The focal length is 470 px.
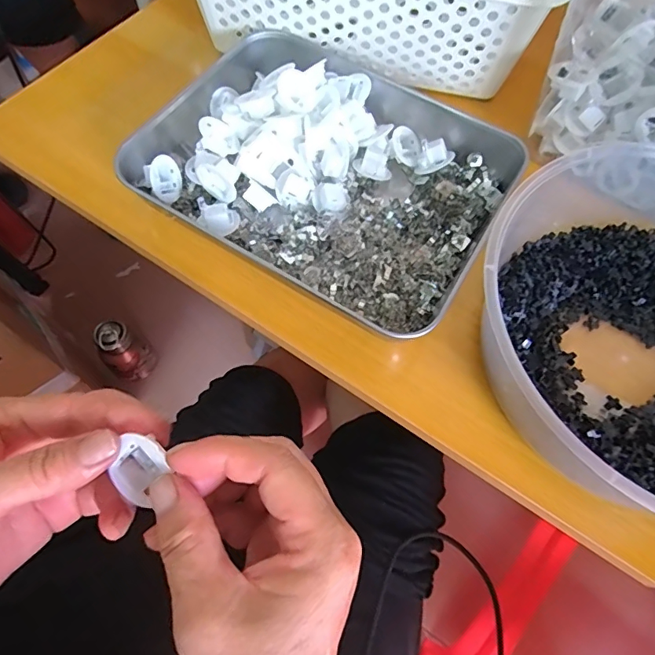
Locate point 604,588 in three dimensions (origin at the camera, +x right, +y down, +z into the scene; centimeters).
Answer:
(38.9, 36.7, 66.4)

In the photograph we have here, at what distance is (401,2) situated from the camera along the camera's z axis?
34.6 centimetres

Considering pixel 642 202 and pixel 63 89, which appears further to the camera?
pixel 63 89

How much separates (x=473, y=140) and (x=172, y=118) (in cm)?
23.5

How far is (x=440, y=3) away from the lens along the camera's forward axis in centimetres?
34.1

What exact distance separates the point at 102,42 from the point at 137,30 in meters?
0.042

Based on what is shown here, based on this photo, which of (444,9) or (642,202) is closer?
(444,9)

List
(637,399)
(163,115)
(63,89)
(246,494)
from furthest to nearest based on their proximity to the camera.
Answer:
(63,89)
(163,115)
(637,399)
(246,494)

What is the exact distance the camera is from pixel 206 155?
0.358 meters

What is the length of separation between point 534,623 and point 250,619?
71.3 centimetres

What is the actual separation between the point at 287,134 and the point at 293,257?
102mm

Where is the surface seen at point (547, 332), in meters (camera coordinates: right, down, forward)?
(0.151, 0.004, 0.324)

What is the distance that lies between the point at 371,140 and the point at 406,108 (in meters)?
0.044

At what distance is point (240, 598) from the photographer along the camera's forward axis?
166mm

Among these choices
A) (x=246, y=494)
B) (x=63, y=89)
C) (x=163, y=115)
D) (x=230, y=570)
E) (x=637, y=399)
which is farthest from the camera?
(x=63, y=89)

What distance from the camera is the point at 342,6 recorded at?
358 millimetres

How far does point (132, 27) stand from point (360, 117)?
270mm

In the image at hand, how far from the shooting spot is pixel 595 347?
331mm

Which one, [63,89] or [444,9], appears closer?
[444,9]

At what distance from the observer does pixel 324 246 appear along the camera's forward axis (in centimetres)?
34.9

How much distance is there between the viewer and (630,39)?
32.9 cm

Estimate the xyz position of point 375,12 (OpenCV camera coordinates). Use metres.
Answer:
(0.036, -0.238, 0.357)

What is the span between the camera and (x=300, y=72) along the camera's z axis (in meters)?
0.370
